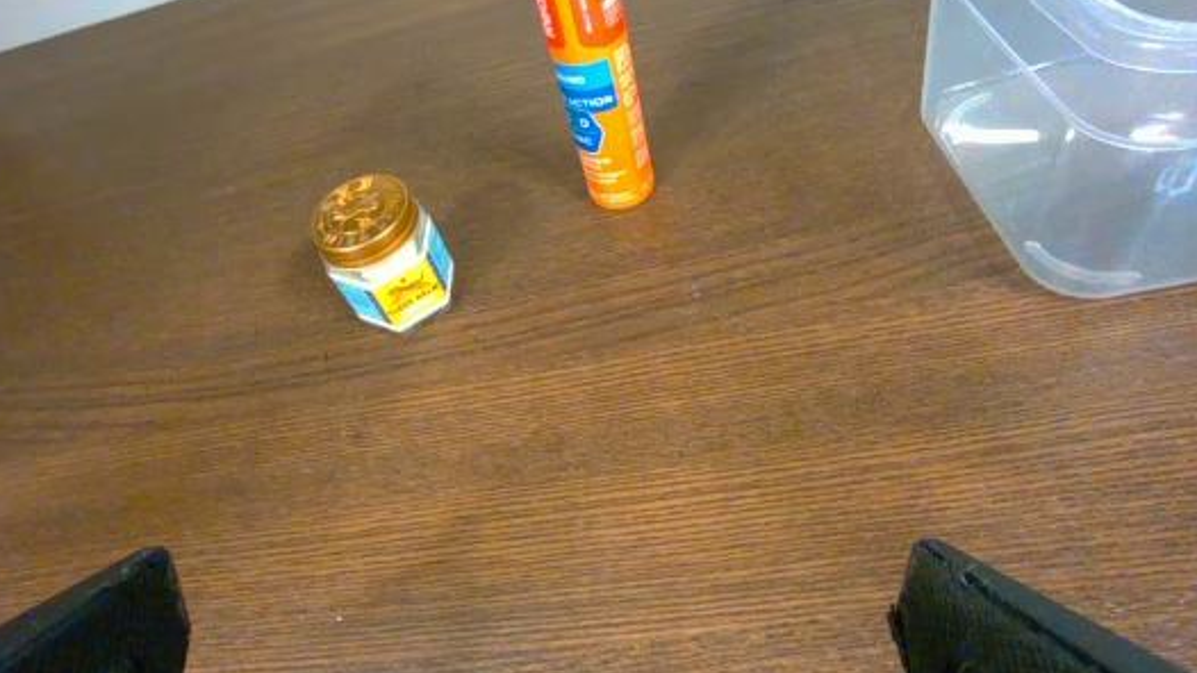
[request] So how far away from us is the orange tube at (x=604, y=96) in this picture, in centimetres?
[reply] Around 26.5 centimetres
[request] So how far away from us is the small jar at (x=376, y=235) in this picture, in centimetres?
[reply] Around 26.1 centimetres
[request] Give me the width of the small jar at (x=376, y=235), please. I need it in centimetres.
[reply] Around 4.3 centimetres
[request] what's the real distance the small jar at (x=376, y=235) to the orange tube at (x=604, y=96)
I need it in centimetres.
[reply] Around 9.5 centimetres
